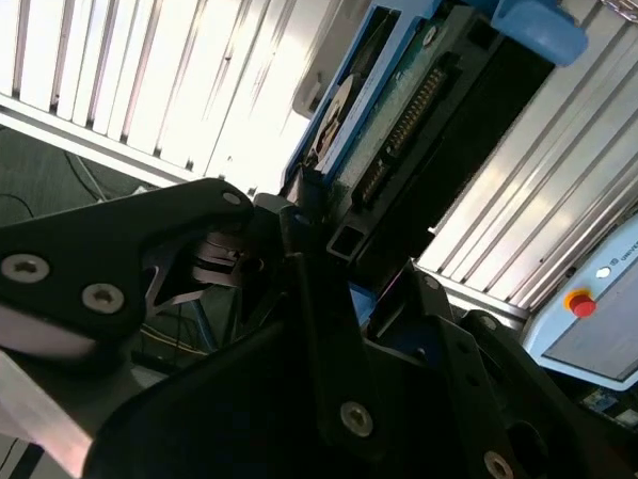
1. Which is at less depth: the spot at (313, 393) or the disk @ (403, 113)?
spot at (313, 393)
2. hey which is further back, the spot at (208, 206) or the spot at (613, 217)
spot at (613, 217)
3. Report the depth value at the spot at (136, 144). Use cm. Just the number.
49.2
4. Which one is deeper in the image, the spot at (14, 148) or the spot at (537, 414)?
spot at (14, 148)
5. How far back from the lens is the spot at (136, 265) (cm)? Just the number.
7.7
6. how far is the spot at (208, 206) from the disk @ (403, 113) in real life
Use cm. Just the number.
5.2
